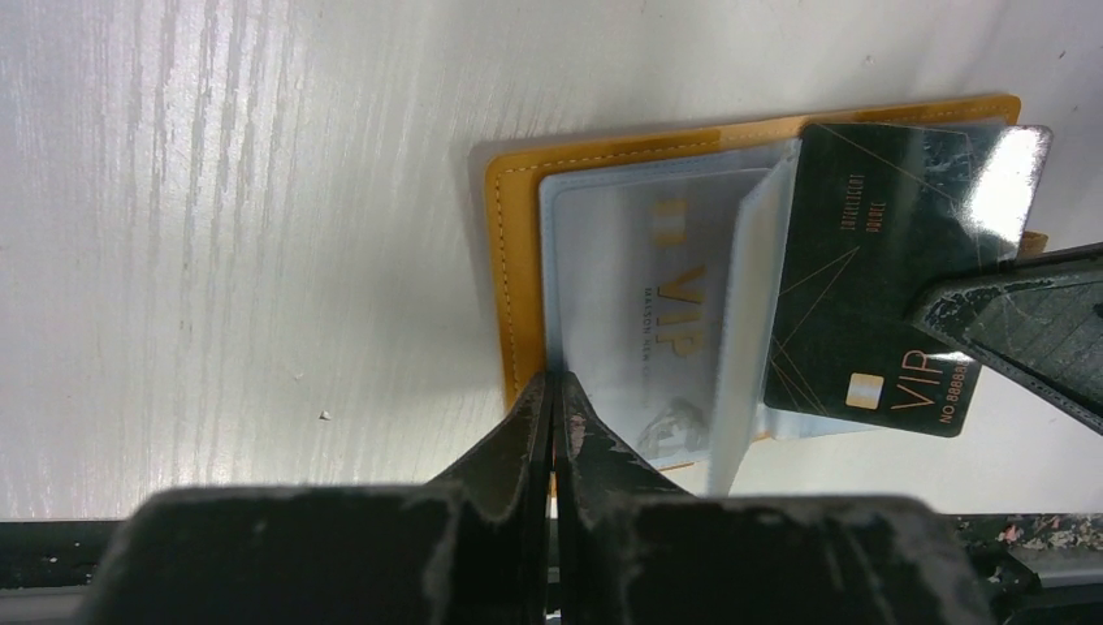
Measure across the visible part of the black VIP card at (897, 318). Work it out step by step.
Real size ≈ 8.1 cm
Edges: (881, 425), (926, 128)
Size in the image = √((926 − 881)² + (425 − 128)²) = 300 px
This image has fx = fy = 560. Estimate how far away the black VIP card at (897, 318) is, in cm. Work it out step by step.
Depth = focal length × real size ÷ size in the image = 560 × 8.1 ÷ 300 = 15.1 cm
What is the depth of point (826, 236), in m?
0.150
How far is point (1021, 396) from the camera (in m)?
0.230
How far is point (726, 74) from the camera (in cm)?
13.5
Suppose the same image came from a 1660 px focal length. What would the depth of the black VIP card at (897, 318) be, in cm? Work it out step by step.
Depth = focal length × real size ÷ size in the image = 1660 × 8.1 ÷ 300 = 44.8 cm
